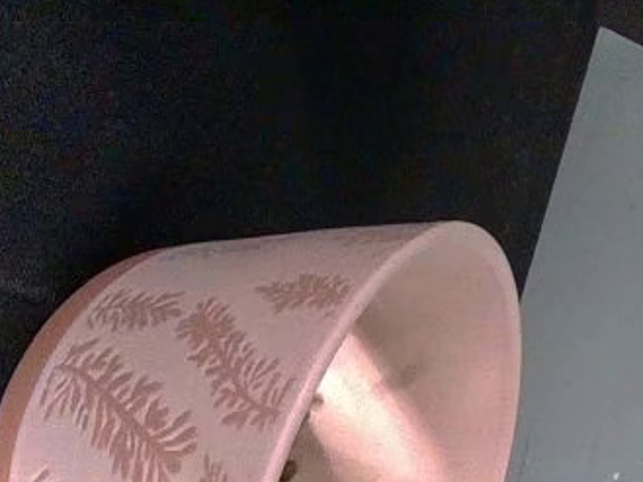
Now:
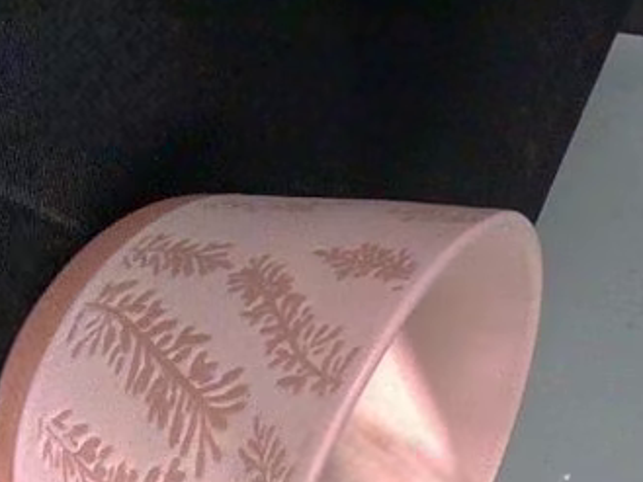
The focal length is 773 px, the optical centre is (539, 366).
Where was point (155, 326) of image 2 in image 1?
[113, 381]
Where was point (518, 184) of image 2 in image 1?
[516, 191]
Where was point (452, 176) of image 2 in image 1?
[440, 193]
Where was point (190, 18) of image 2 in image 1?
[128, 81]
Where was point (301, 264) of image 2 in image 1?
[244, 302]
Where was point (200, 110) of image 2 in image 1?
[153, 167]
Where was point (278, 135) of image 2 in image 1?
[241, 179]
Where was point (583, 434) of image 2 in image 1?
[626, 430]
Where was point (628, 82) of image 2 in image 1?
[629, 74]
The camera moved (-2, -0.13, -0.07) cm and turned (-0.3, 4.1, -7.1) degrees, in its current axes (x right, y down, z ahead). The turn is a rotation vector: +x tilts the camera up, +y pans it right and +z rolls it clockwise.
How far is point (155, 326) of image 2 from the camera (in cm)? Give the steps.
In image 1: (113, 381)
Lens distortion: small
With the camera's turn undone = (113, 381) rotated by (0.3, -4.1, 7.1) degrees = (40, 319)
Parallax in x = 40 - 155 = -115 px
Pixels from centre = 40 - 539 = -499 px
Depth = (focal length * move right - pixels from centre * move ahead) / parallax = (773 * (-2) - (-499) * (-0.07)) / (-115) = (-1546 - 34.93) / (-115) = -1580.93 / (-115) = 13.7 cm
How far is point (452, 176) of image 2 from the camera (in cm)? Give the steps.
In image 1: (440, 193)
Lens distortion: small
With the camera's turn undone = (440, 193) rotated by (0.3, -4.1, 7.1) degrees = (406, 172)
Parallax in x = 406 - 452 = -46 px
Pixels from centre = 406 - 539 = -133 px
Depth = (focal length * move right - pixels from centre * move ahead) / parallax = (773 * (-2) - (-133) * (-0.07)) / (-46) = (-1546 - 9.31) / (-46) = -1555.31 / (-46) = 33.8 cm
